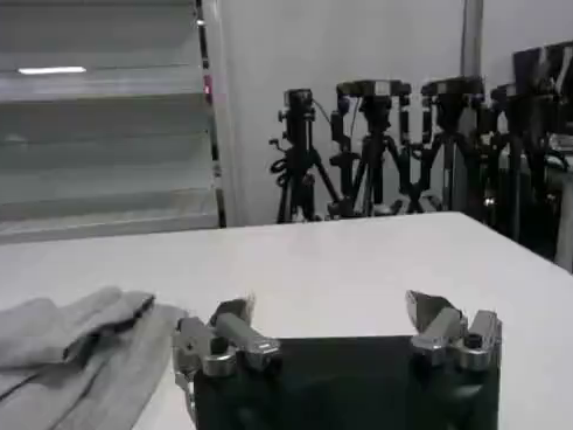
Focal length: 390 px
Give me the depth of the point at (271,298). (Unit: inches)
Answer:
about 17.6 inches
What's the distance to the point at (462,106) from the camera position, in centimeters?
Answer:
about 125.2 centimeters
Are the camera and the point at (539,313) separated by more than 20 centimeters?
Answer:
yes
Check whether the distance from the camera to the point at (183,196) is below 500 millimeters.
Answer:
no
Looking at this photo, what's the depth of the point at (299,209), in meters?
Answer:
about 1.187 meters
